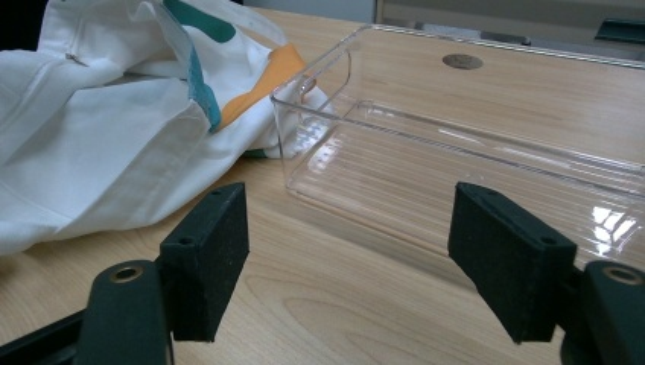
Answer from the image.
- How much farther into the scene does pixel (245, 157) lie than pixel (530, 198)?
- Around 0.128 meters
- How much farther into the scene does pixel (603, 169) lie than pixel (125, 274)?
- Around 0.197 meters
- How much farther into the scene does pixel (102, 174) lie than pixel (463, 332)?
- Around 0.081 meters
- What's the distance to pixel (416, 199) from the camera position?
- Around 0.240 meters
